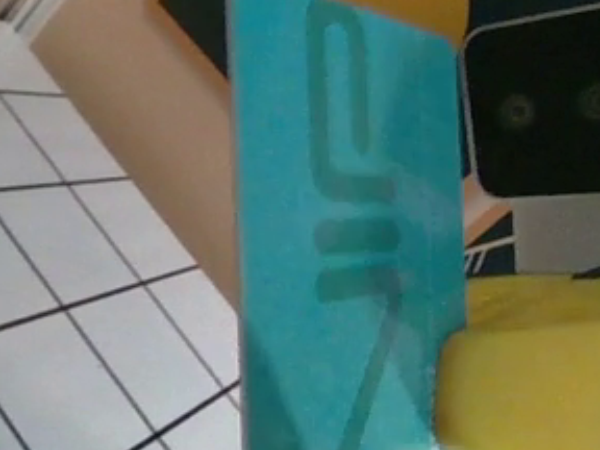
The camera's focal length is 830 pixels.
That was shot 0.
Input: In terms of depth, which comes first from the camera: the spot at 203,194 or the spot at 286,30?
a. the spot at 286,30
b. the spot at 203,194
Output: a
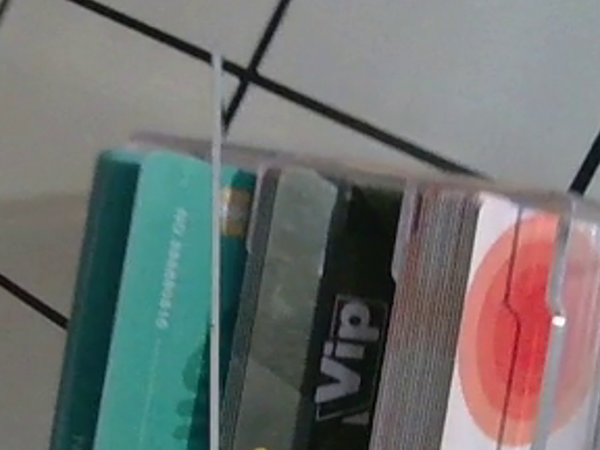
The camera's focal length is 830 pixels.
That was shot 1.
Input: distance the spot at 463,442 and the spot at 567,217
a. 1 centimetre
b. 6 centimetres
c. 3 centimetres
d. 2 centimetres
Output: b
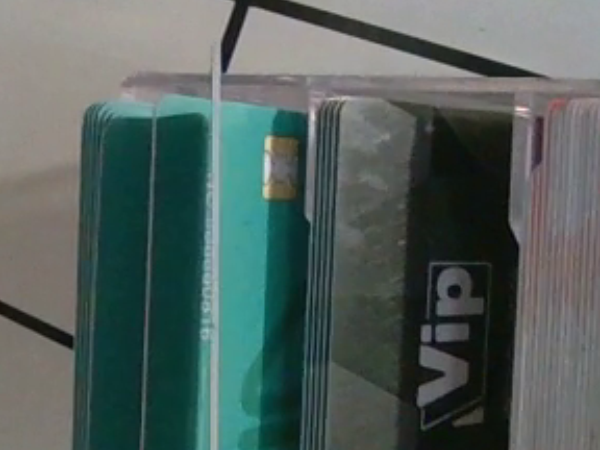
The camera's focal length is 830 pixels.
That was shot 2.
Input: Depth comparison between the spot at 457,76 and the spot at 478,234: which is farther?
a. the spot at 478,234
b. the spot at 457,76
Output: b
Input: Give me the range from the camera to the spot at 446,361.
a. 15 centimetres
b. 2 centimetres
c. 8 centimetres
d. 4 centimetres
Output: a
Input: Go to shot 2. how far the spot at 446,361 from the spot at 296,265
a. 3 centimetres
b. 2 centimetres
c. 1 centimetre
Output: a
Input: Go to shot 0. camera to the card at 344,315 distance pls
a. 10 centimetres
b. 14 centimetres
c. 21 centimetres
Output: a
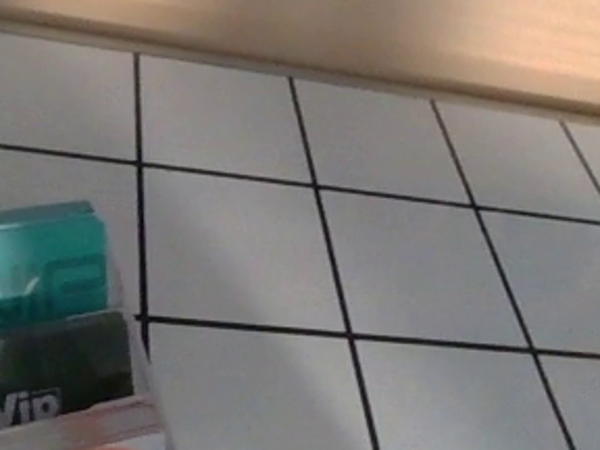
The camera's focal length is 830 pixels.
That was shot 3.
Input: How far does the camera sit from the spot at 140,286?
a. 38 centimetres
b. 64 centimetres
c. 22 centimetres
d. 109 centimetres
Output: a
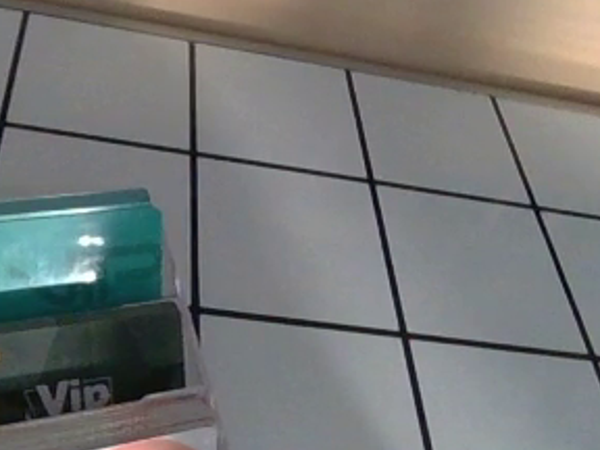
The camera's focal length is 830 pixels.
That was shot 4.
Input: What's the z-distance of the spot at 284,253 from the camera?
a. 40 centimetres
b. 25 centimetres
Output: a
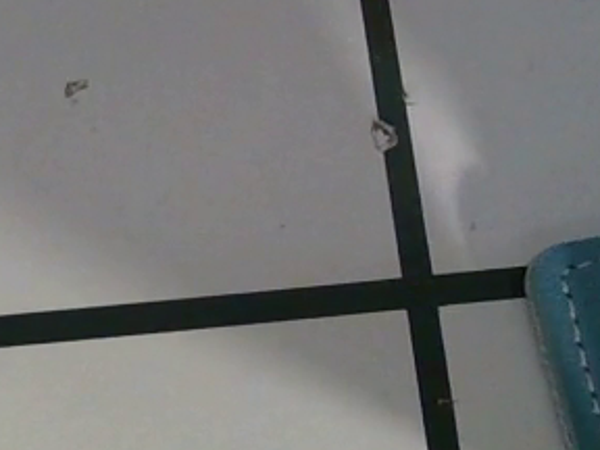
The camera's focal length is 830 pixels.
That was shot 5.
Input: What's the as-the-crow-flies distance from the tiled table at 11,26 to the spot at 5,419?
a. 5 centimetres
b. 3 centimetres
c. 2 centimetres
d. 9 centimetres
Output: a
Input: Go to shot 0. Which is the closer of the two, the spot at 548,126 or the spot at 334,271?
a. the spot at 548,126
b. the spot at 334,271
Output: b
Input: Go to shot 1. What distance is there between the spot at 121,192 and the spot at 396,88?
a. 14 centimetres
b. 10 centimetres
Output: b
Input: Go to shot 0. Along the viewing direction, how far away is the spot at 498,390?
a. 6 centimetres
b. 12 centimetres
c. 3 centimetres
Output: b
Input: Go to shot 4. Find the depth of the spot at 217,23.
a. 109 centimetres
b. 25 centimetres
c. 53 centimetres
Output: c
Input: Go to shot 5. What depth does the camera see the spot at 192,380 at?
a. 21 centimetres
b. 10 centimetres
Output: b
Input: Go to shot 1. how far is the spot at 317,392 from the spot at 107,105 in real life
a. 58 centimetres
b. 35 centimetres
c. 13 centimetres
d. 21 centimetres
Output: c
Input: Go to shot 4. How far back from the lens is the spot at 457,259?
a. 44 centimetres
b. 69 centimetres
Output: a
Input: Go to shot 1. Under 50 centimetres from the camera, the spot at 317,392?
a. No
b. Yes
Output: b
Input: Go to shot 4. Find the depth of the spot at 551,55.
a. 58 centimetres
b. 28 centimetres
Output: a
